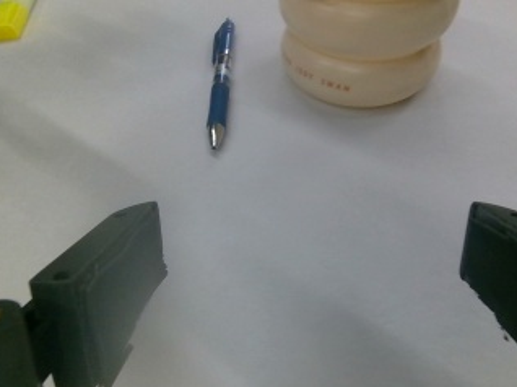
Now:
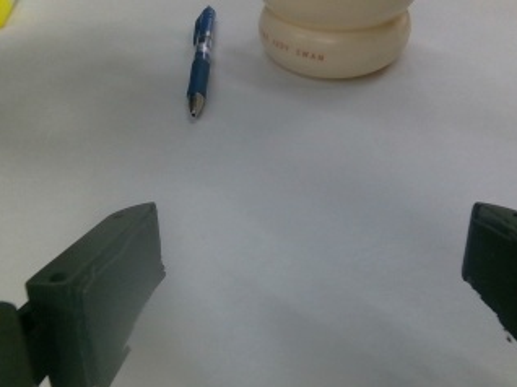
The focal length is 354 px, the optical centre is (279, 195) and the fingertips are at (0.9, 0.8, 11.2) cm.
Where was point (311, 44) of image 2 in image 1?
[336, 73]
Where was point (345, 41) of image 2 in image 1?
[372, 71]
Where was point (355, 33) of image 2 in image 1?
[382, 64]
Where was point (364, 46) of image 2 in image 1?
[391, 77]
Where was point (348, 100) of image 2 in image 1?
[373, 132]
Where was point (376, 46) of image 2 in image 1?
[403, 77]
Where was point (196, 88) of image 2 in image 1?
[216, 117]
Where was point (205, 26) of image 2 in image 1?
[224, 44]
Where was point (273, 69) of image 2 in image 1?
[296, 94]
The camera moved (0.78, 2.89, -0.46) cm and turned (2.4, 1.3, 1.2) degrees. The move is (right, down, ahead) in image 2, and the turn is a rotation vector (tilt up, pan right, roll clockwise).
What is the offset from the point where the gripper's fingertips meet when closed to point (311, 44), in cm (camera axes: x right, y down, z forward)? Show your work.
Same point in image 1: (336, 73)
Lens distortion: small
With the camera's turn undone = (336, 73) rotated by (-2.4, -1.3, -1.2) degrees = (325, 89)
Disparity in y = 89 − 44 = 45 px
Pixels from centre = 89 − 195 = -106 px
Depth = (focal length × move down − pixels from centre × move ahead) ÷ disparity = (354 × 2.89 − (-106) × (-0.46)) ÷ 45 = (1023.06 − 48.76) ÷ 45 = 974.3 ÷ 45 = 21.7 cm
Right of the camera = (x − centre x) × depth ÷ focal length = (311 − 279) × 21.7 ÷ 354 = 2.0 cm
Down from the camera = (y − centre y) × depth ÷ focal length = (44 − 195) × 21.7 ÷ 354 = -9.3 cm
Offset = (right, down, depth) − fingertips = (2.0, -9.3, 21.7) − (0.9, 0.8, 11.2) = (1.1, -10.1, 10.5) cm
Would the fingertips close on that exact spot? no
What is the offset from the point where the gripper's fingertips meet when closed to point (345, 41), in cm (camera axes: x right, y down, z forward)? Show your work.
Same point in image 1: (372, 71)
Lens distortion: small
With the camera's turn undone = (372, 71) rotated by (-2.4, -1.3, -1.2) degrees = (360, 86)
Disparity in y = 86 − 41 = 45 px
Pixels from centre = 86 − 195 = -109 px
Depth = (focal length × move down − pixels from centre × move ahead) ÷ disparity = (354 × 2.89 − (-109) × (-0.46)) ÷ 45 = (1023.06 − 50.14) ÷ 45 = 972.92 ÷ 45 = 21.6 cm
Right of the camera = (x − centre x) × depth ÷ focal length = (345 − 279) × 21.6 ÷ 354 = 4.0 cm
Down from the camera = (y − centre y) × depth ÷ focal length = (41 − 195) × 21.6 ÷ 354 = -9.4 cm
Offset = (right, down, depth) − fingertips = (4.0, -9.4, 21.6) − (0.9, 0.8, 11.2) = (3.1, -10.2, 10.4) cm
Would the fingertips close on that exact spot? no
